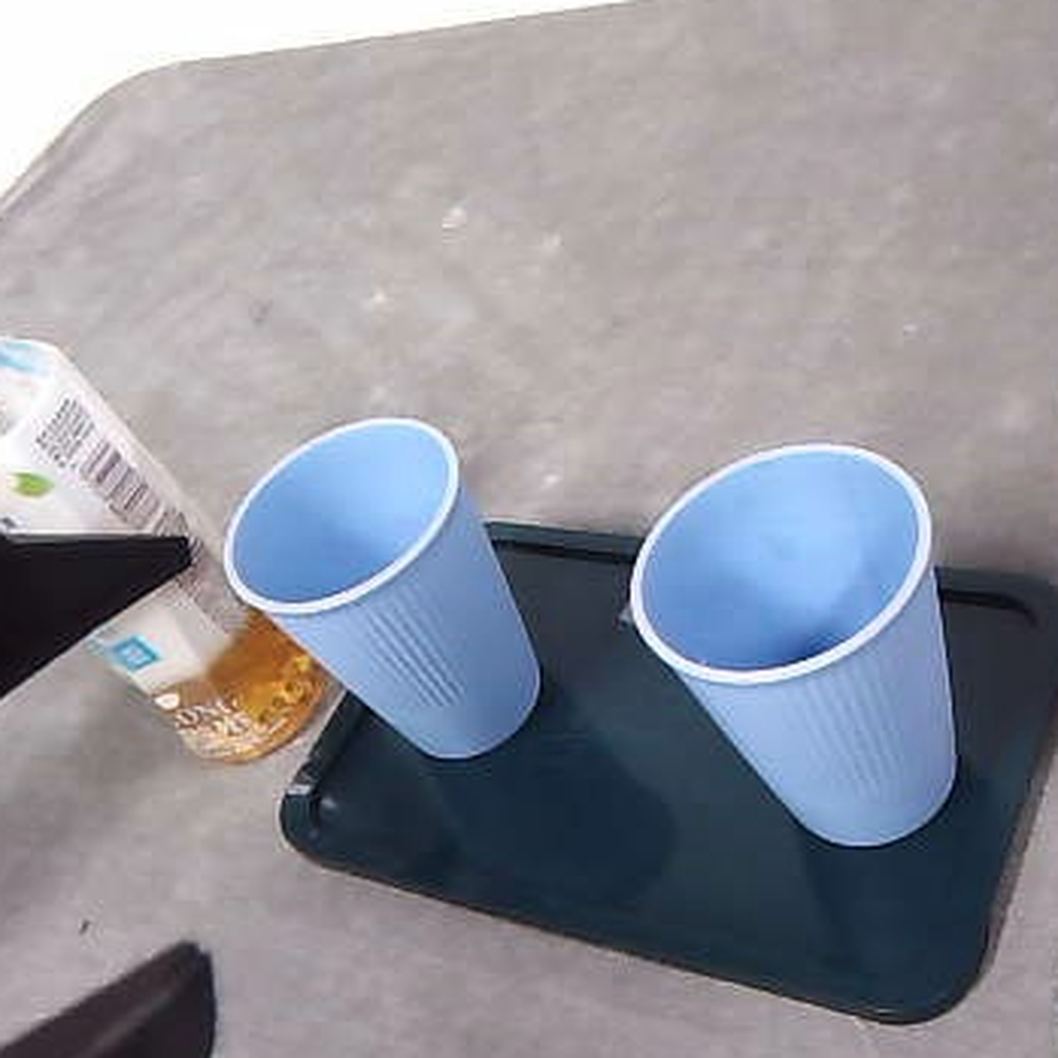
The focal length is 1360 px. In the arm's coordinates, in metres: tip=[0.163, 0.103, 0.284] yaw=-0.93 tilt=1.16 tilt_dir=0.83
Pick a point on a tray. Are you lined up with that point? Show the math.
Tray: at (644, 841)
Where the gripper would land if it went straight down: below the image
Error right in the image ≈ -0.100 m
Error up in the image ≈ 0.198 m
Image right, in the arm's axes = (cos(yaw), sin(yaw)) = (cos(-0.93), sin(-0.93)) = (0.598, -0.802)
Image up, in the arm's axes = (-sin(yaw), cos(yaw)) = (0.802, 0.598)
Move = error right · image right + error up · image up = -0.100 · (0.598, -0.802) + 0.198 · (0.802, 0.598) = (0.099, 0.199) m
New position = tip + move = (0.163, 0.103) + (0.099, 0.199) = (0.262, 0.302) m
Distance to move = √(0.099² + 0.199²) = 0.222 m
Lined up (within 0.02 m)? 0.222 ≥ 0.02, so no
